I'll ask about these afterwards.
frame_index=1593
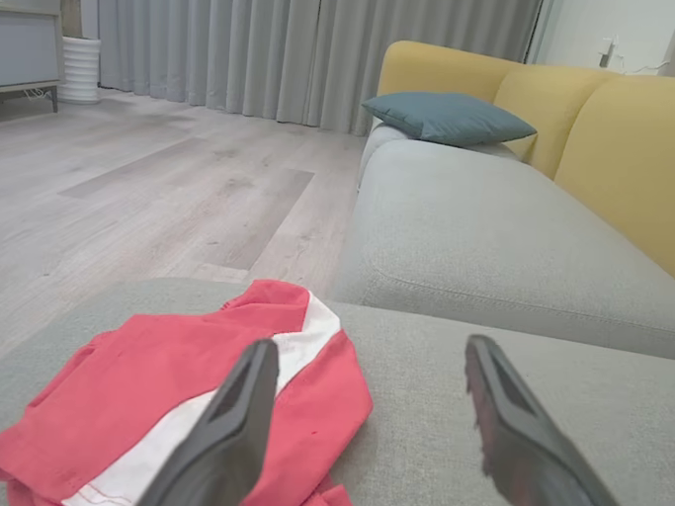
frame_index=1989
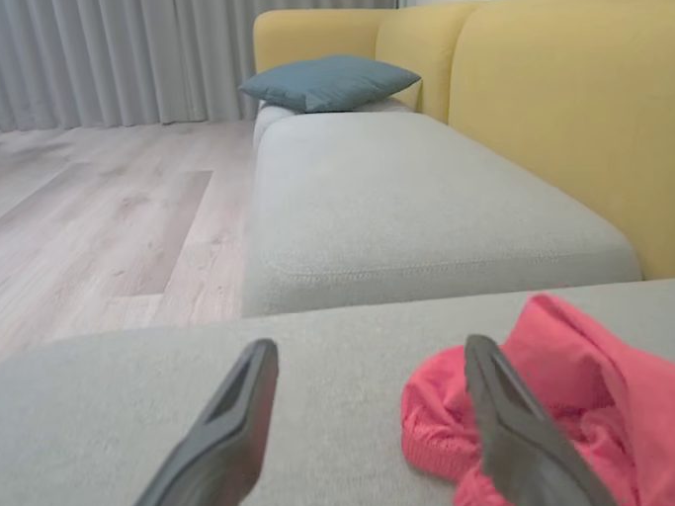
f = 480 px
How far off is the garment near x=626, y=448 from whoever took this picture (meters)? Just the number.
0.162
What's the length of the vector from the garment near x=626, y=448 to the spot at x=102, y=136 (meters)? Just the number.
3.506
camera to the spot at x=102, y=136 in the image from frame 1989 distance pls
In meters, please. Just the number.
3.195
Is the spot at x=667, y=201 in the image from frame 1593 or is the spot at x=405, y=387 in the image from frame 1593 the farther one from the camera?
spot at x=667, y=201 in the image from frame 1593
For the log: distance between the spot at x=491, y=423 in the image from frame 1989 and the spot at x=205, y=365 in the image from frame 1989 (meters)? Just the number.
0.335
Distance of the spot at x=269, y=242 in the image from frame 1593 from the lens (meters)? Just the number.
1.550
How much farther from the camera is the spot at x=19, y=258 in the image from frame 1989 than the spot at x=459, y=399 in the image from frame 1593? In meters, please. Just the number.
1.173
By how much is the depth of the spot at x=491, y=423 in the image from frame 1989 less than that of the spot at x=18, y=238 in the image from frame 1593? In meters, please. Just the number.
1.236
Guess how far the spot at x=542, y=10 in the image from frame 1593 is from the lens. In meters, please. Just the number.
3.268
